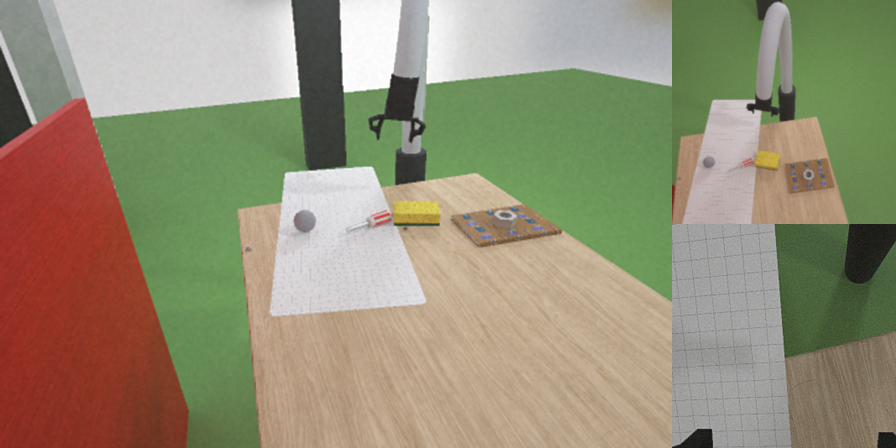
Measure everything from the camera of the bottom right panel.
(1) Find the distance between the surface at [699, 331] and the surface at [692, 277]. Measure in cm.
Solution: 4.7 cm.
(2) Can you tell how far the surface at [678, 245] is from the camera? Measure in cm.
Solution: 26.3 cm.
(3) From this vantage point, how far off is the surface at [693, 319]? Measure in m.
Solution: 0.262 m.
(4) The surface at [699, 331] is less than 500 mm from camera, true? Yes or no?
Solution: Yes.
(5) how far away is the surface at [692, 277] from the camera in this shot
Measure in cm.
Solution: 26.1 cm.
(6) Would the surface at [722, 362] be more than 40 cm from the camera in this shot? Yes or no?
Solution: No.
